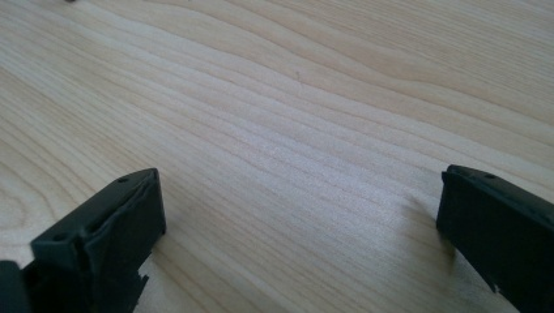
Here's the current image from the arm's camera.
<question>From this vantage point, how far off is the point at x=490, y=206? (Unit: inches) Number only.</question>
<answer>2.7</answer>
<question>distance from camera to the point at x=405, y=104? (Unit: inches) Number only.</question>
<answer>4.8</answer>
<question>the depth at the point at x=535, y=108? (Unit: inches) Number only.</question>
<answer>4.8</answer>
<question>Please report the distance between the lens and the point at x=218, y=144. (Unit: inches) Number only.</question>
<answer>4.5</answer>
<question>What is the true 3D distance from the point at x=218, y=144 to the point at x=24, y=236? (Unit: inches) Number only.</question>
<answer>2.9</answer>
